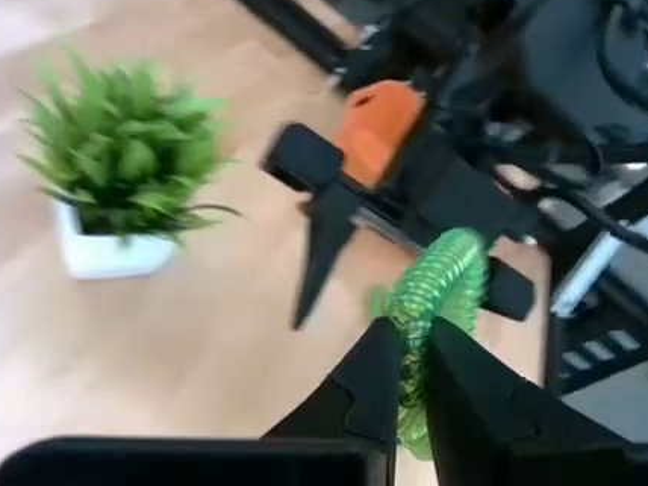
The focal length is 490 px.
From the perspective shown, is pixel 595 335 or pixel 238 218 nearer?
pixel 238 218

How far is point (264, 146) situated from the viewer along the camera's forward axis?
524mm

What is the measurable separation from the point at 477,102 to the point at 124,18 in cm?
41.7

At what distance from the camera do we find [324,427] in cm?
6.0

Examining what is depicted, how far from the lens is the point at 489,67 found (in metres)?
0.252

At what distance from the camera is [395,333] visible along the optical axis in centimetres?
9.5

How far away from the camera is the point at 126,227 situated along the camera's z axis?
11.46 inches

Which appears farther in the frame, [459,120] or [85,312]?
[85,312]

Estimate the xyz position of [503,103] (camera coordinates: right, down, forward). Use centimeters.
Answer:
(9.4, -7.3, 25.4)

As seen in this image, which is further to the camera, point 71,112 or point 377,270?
point 377,270

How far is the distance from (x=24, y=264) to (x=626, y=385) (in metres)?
2.581

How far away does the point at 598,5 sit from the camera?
224 mm

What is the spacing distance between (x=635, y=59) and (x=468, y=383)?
0.755ft

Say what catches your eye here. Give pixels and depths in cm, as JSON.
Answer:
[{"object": "light green spring keychain", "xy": [439, 277], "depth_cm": 10.8}]

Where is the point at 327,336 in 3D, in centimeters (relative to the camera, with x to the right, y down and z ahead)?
(0.4, 8.2, 42.8)

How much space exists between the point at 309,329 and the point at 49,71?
0.320m

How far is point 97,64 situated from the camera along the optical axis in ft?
1.544

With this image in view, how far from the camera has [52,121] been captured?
0.280 m
